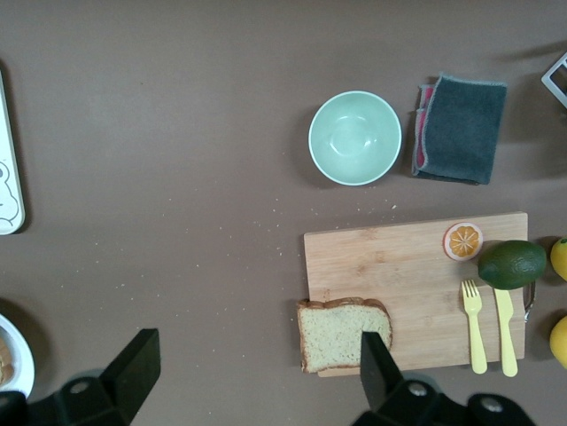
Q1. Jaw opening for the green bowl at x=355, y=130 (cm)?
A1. roughly 12 cm

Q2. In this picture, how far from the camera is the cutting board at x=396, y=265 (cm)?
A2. roughly 52 cm

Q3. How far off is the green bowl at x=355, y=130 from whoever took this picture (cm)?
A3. roughly 48 cm

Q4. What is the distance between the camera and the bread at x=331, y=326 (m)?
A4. roughly 0.52 m

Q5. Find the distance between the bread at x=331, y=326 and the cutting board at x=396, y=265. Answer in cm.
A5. roughly 13 cm

